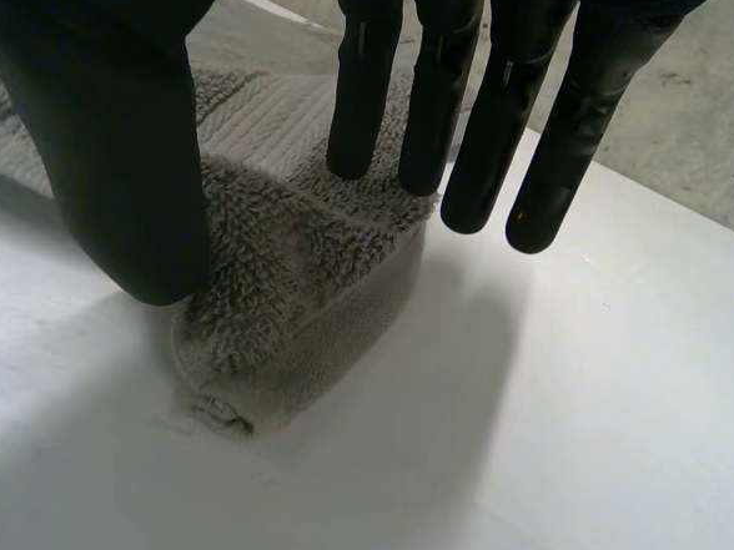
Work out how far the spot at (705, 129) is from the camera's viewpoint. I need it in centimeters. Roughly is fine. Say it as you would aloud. fifty-one centimetres
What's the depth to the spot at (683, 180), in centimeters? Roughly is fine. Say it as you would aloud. fifty-four centimetres
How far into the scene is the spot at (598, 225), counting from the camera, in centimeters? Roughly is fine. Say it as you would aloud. forty-four centimetres
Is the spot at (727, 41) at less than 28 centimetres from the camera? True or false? false
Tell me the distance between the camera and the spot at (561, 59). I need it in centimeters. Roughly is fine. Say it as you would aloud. fifty-three centimetres
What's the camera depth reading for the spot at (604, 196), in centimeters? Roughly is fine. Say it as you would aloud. forty-nine centimetres
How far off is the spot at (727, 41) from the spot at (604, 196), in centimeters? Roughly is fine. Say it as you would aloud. nineteen centimetres
